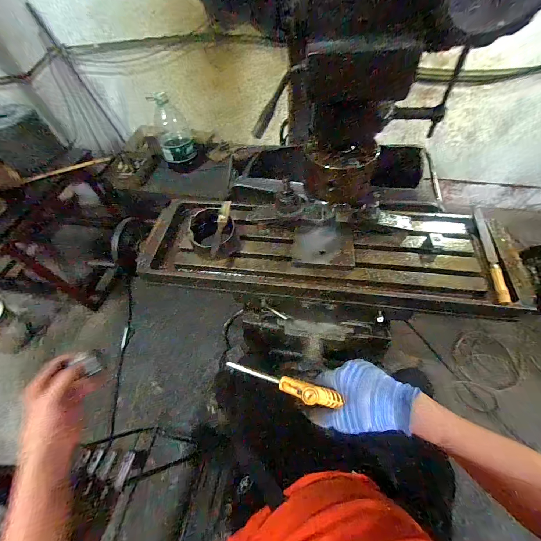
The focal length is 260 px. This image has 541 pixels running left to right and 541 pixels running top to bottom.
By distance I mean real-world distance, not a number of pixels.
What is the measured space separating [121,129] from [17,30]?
0.596 metres

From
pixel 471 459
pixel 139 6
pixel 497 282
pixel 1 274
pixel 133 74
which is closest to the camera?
pixel 471 459

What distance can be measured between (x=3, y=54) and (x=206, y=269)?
1.903 m

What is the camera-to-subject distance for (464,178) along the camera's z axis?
1.698m

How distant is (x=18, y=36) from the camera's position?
1371mm

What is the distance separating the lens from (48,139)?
1.270m

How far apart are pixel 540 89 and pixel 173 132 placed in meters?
1.866

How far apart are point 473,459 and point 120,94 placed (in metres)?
2.243

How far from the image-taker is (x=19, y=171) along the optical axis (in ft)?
3.875

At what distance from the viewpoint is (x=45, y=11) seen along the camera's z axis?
1.350 metres

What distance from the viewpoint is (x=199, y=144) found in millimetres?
1450

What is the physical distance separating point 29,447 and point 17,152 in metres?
1.429

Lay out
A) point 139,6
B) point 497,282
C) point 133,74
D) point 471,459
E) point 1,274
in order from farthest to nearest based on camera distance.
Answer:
1. point 133,74
2. point 139,6
3. point 1,274
4. point 497,282
5. point 471,459

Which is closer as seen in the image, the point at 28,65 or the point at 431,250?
the point at 431,250

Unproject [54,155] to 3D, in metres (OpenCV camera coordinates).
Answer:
(-1.081, -0.577, 1.295)

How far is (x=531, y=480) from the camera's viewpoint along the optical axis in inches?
10.90

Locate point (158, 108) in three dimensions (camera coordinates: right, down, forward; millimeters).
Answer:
(-554, -801, 1278)

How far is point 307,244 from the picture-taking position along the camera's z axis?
589 millimetres

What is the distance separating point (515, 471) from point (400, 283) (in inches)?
12.86

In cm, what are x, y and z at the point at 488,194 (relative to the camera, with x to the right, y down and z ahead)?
(146.6, -51.3, 174.2)

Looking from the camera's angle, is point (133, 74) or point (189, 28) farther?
point (133, 74)

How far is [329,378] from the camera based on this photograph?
35.5 cm

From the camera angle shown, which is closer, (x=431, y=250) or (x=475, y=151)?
(x=431, y=250)
